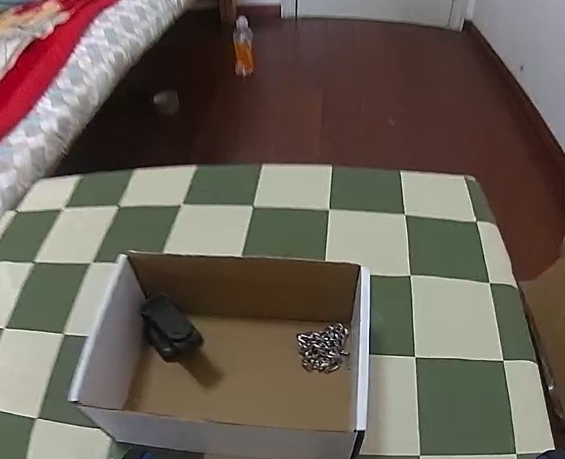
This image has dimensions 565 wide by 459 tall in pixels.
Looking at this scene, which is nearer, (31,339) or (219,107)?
(31,339)

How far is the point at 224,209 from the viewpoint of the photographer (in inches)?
17.95

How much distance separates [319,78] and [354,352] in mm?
1512

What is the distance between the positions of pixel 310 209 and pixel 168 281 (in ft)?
0.559

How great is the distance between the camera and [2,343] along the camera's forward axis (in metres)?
0.356

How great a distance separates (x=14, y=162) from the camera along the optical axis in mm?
576

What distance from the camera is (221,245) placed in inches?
16.53

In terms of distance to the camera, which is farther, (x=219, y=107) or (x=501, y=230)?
(x=219, y=107)

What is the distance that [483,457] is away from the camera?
264mm

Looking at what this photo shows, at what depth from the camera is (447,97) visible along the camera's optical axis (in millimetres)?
1555

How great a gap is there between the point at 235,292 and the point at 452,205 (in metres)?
0.254

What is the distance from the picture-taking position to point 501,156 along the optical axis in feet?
4.259

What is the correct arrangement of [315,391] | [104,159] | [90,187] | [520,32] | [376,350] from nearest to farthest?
[315,391] → [376,350] → [90,187] → [104,159] → [520,32]

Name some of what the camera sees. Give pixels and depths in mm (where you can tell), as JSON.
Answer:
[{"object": "black watch", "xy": [169, 328], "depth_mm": 295}, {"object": "silver chain", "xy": [321, 348]}, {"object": "bottle", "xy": [243, 42], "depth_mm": 1597}, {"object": "green-and-cream checkered table", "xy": [448, 312], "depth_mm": 355}, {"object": "open cardboard box", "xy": [110, 367], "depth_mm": 290}]

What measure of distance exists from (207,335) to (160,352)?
0.041 m

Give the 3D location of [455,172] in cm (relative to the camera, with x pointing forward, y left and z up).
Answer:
(122.8, -49.4, 18.1)

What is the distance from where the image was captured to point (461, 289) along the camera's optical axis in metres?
0.371

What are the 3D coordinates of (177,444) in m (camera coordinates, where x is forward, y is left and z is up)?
(0.271, 0.075, -0.141)
